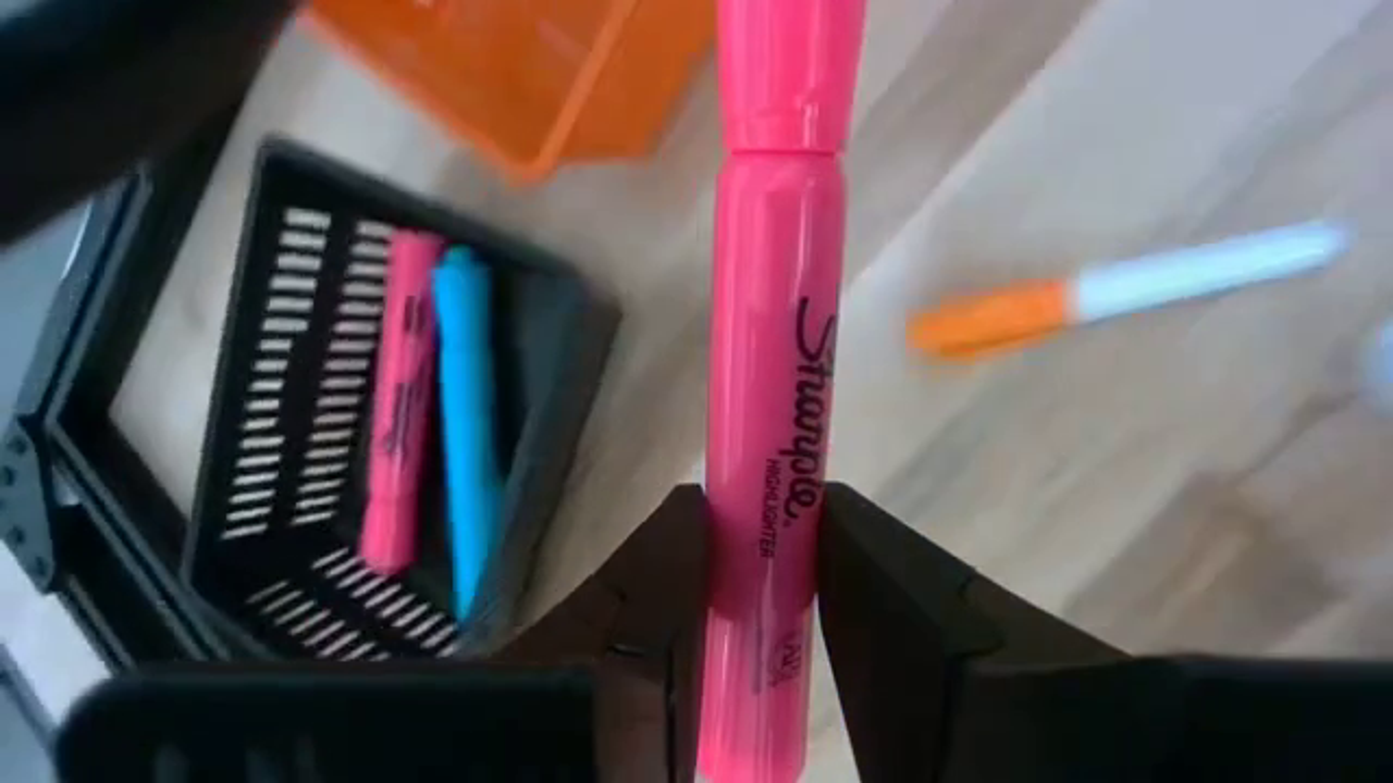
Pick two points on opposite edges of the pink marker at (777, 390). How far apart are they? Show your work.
Real size ≈ 1.6 cm
Opposite edges: (708, 389), (829, 392)
Size in pixels = √((829 − 708)² + (392 − 389)²) = 121 px
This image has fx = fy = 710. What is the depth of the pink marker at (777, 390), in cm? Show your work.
Depth = focal length × real size / size in pixels = 710 × 1.6 / 121 = 9.4 cm
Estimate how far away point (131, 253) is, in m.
0.290
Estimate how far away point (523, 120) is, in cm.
19.1
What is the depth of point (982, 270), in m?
0.179
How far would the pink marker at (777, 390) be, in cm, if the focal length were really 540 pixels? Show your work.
Depth = focal length × real size / size in pixels = 540 × 1.6 / 121 = 7.1 cm
